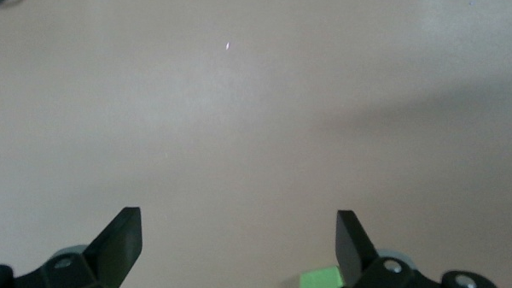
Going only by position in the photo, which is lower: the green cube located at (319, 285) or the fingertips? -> the green cube located at (319, 285)
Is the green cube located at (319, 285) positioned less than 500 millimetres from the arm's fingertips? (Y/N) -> Y
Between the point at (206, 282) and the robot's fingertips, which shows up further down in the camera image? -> the point at (206, 282)
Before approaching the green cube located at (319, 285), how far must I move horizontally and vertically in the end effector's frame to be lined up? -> 98 millimetres right and 238 millimetres down
